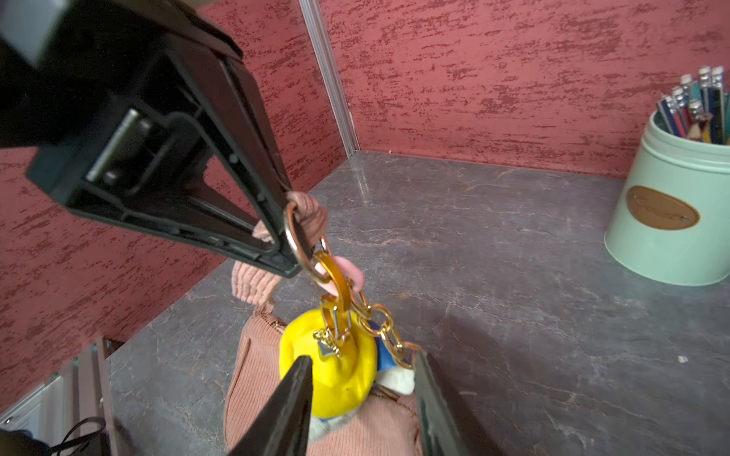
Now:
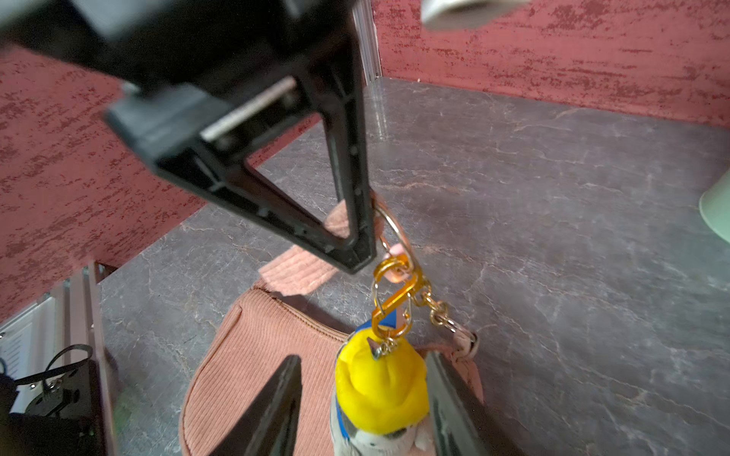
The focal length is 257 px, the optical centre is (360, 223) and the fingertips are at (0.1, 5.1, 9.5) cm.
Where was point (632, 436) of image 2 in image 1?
[567, 433]
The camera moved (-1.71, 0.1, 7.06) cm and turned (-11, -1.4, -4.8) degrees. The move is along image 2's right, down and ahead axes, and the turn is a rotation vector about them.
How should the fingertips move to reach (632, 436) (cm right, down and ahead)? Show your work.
Match in image 1: (567, 433)
Lens distortion: small
Corrected for the turn = (567, 433) rotated by (11, 1.4, 4.8) degrees = (536, 378)
Disparity in x = 536 - 632 = -96 px
Pixels from centre = 536 - 360 = 176 px
Depth = (focal length * move right - pixels from centre * move ahead) / disparity = (257 * (-1.71) - 176 * 7.06) / (-96) = (-439.47 - 1242.56) / (-96) = -1682.03 / (-96) = 17.5 cm
Right of the camera ≈ 18.6 cm
Down from the camera ≈ 13.6 cm
Offset = (right, down, depth) - fingertips = (18.6, 13.6, 17.5) - (0.1, 5.1, 9.5) = (18.5, 8.5, 8.0) cm
If I closed now, would that point be between the fingertips? no
